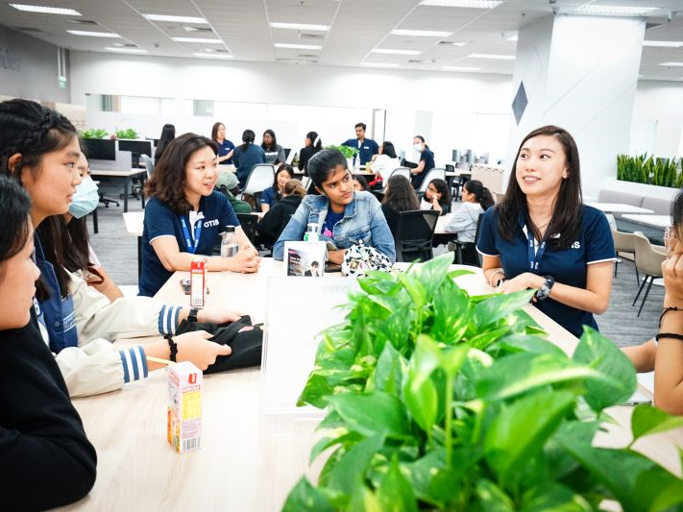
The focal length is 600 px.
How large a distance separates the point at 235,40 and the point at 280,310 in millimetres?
11089

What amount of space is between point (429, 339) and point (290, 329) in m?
0.83

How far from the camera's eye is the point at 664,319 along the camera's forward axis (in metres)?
1.56

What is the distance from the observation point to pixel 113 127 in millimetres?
15083

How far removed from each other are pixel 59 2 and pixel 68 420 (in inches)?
359

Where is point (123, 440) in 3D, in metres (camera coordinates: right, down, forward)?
(-0.45, 0.38, 1.24)

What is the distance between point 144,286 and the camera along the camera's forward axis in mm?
2940

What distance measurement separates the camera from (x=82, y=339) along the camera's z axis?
75.0 inches

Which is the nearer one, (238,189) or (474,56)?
(238,189)

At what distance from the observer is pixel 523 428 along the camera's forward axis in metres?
0.48

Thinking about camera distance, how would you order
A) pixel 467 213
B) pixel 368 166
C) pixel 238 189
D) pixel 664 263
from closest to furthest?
pixel 664 263 < pixel 467 213 < pixel 238 189 < pixel 368 166

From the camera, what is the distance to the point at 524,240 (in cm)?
238

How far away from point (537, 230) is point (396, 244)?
2.38m

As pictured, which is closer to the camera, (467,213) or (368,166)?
(467,213)

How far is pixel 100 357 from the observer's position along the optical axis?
56.8 inches

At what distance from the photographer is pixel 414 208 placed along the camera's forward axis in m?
4.97

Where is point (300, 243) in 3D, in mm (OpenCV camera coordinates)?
(-164, -50, 2388)

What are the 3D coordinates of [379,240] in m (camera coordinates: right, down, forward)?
(0.20, -0.08, 3.07)

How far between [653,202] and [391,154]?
440 cm

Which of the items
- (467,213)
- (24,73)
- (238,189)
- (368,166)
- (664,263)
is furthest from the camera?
(24,73)

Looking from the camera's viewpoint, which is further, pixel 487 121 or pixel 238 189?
pixel 487 121

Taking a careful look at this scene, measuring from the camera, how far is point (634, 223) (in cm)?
747

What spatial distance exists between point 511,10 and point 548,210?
627 cm
